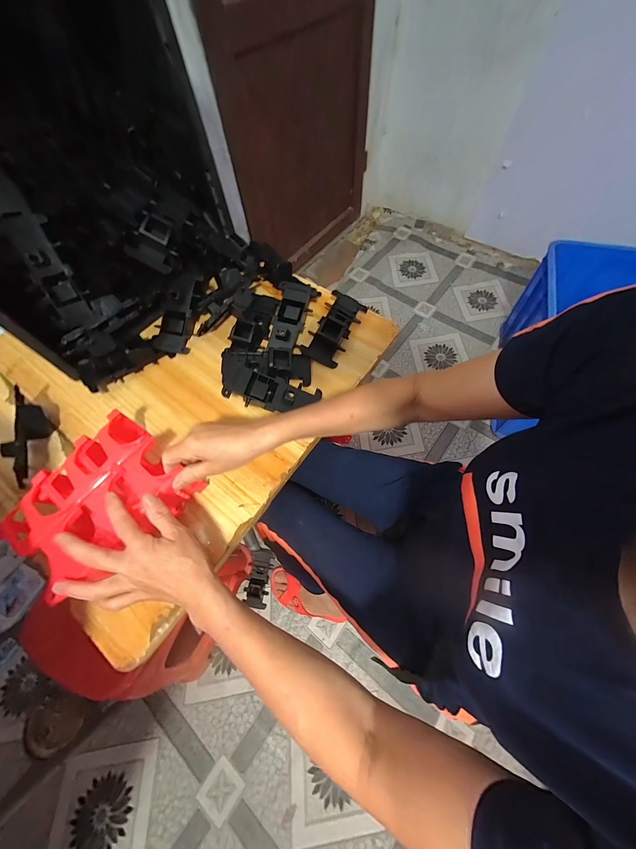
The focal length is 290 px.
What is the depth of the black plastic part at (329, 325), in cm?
52.2
